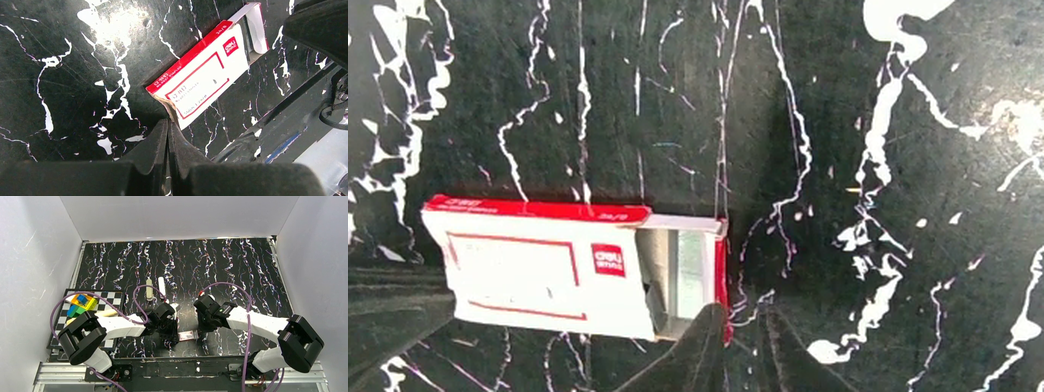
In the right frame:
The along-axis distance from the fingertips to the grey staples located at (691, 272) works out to 2.0 centimeters.
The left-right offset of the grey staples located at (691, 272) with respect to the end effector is 1.4 centimeters to the left.
